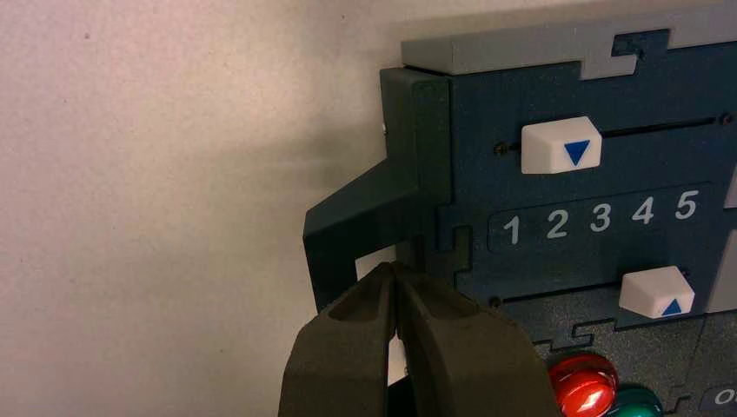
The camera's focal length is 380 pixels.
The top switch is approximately 0.013m in width.
